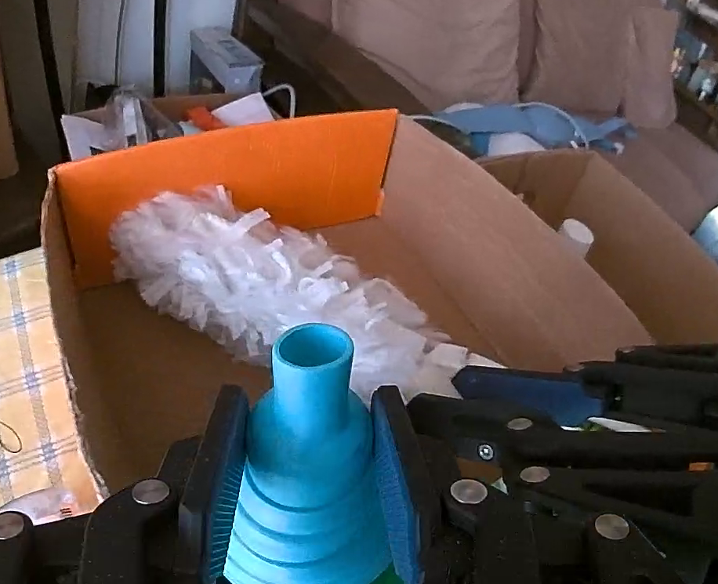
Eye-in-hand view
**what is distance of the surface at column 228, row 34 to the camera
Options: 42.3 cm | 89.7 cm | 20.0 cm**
89.7 cm

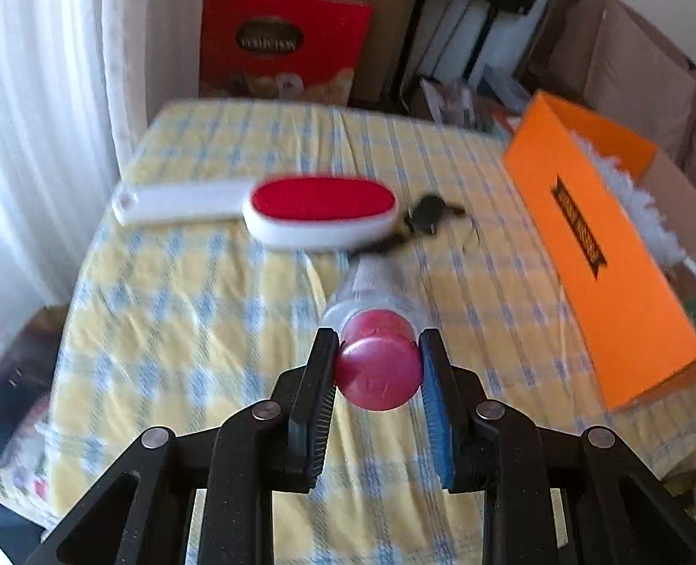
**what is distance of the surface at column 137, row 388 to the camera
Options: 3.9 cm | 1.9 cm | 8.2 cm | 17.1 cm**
17.1 cm

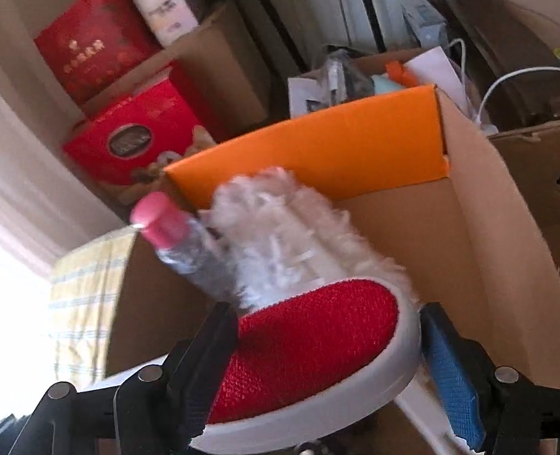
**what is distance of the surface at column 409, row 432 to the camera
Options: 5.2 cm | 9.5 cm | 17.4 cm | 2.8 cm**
17.4 cm

